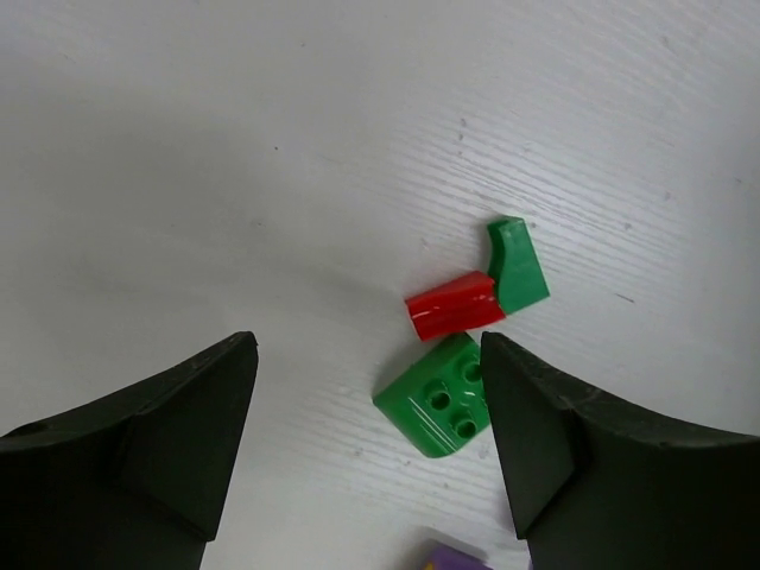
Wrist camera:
Q: Suppose a robot must pull the green wedge, not push it, so it lines up with the image centre. Which side of the green wedge should the gripper hold, left or right?
A: left
Q: Is the green wedge closer to the right or left edge of the photo?
A: right
